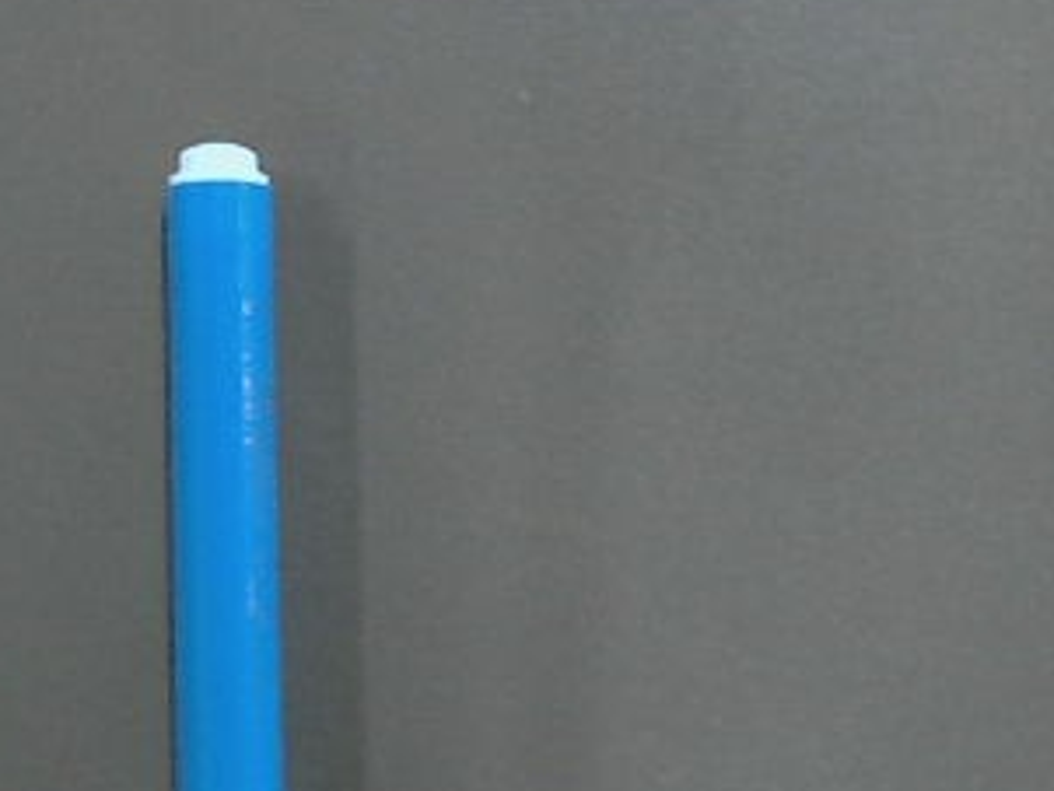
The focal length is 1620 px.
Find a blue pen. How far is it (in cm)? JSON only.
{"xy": [222, 190], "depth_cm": 24.0}
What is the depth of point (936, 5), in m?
0.250
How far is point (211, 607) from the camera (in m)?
0.233
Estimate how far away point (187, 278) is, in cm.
24.0
